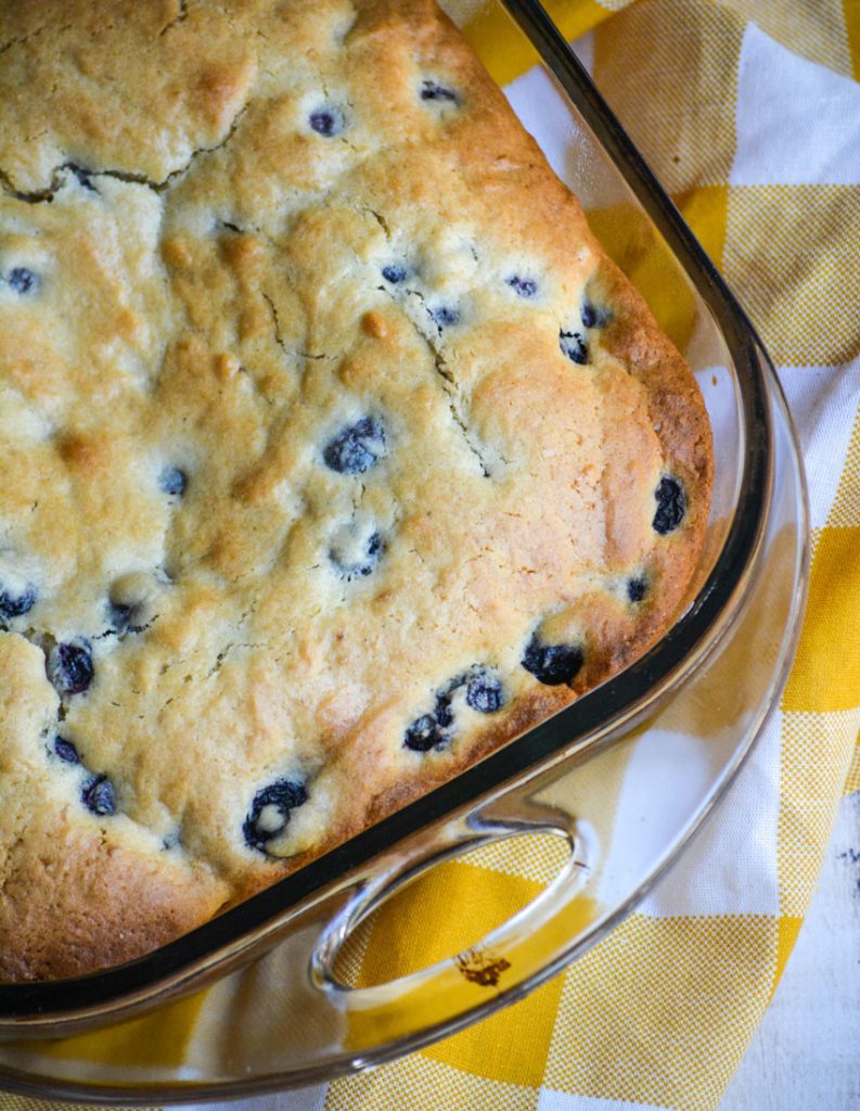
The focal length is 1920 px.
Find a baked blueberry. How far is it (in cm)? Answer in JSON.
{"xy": [272, 812], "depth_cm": 41.0}
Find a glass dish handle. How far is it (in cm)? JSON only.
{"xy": [477, 962], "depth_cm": 42.2}
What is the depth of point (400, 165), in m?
0.44
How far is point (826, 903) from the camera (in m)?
0.51
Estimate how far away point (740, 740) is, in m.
0.43
